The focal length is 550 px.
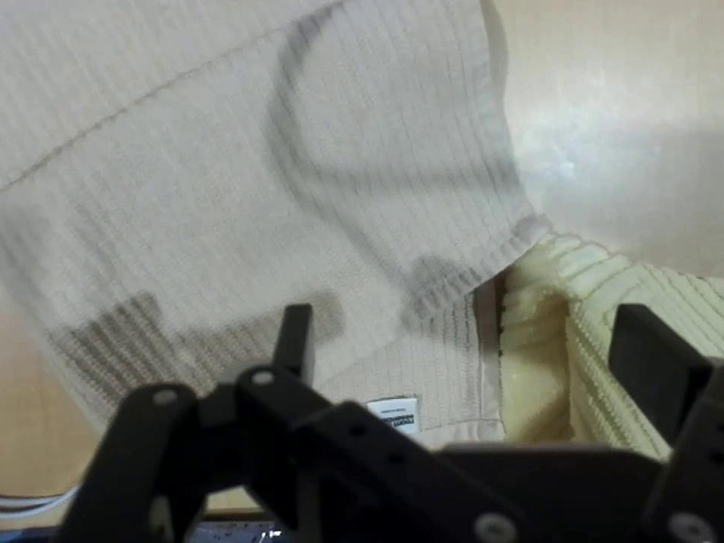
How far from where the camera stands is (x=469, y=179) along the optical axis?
26.8 cm

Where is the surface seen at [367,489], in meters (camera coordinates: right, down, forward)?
(0.001, 0.032, 0.081)

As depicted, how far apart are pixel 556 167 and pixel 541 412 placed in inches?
4.82

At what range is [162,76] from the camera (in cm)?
23.8

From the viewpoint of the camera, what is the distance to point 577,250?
0.865 feet

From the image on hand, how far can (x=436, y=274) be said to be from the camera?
0.270 meters

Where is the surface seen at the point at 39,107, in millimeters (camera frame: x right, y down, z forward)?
(-135, -69, 233)

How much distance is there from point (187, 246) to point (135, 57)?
0.084 metres

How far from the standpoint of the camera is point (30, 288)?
8.34 inches

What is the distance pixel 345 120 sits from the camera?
0.767 ft

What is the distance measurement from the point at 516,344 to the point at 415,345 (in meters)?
0.049

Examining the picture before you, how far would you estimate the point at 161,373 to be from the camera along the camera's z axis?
24.0 cm

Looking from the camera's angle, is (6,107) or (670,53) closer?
(6,107)

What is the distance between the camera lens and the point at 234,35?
0.239m

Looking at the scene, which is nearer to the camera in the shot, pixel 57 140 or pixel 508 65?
pixel 57 140

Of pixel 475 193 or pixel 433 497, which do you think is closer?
pixel 433 497

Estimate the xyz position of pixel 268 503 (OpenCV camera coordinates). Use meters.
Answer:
(-0.019, 0.046, 0.110)

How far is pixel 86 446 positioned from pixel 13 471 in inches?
1.32

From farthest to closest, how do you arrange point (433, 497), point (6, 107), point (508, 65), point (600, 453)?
1. point (508, 65)
2. point (6, 107)
3. point (600, 453)
4. point (433, 497)

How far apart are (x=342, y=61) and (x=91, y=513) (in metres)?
0.189

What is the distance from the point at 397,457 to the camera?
0.085 meters

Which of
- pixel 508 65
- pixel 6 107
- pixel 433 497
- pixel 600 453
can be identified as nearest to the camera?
pixel 433 497

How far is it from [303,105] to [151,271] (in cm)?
9.4
